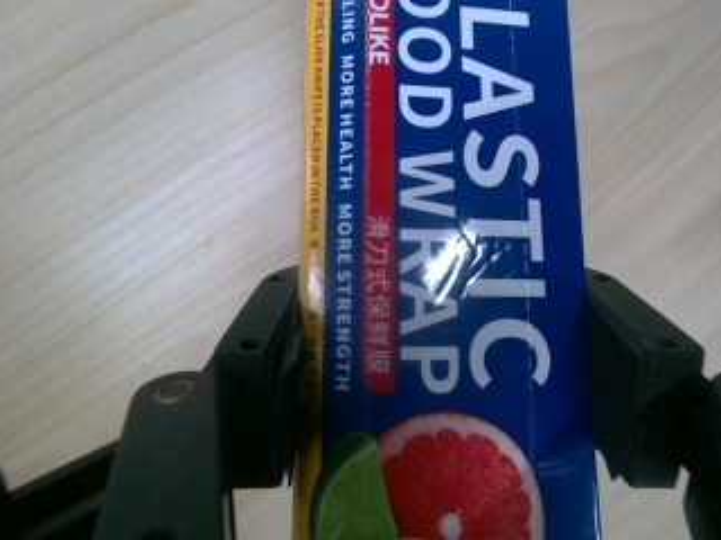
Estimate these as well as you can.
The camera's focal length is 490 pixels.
Give the 3D distance separating the plastic wrap box at pixel (449, 280) and the spot at pixel (64, 223).
~16.3 cm
What depth would a depth sensor at the camera report for the spot at pixel (12, 196)?
~18.5 cm
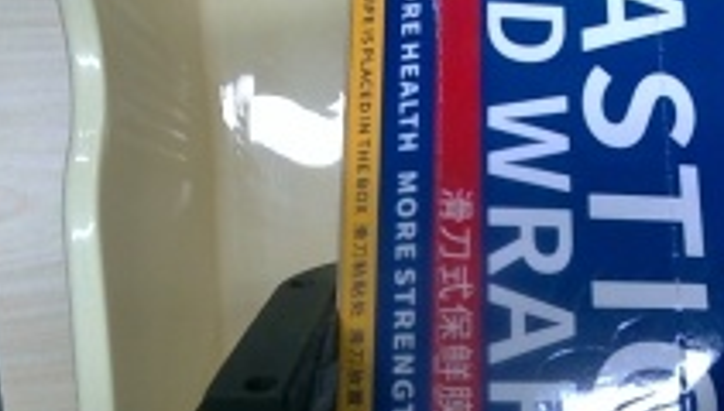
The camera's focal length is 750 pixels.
Give the 3D distance separating the spot at pixel (197, 258) and the box at pixel (564, 118).
~26.3 cm
What depth would a depth sensor at the camera report for the box at pixel (564, 118)?
~9.3 cm
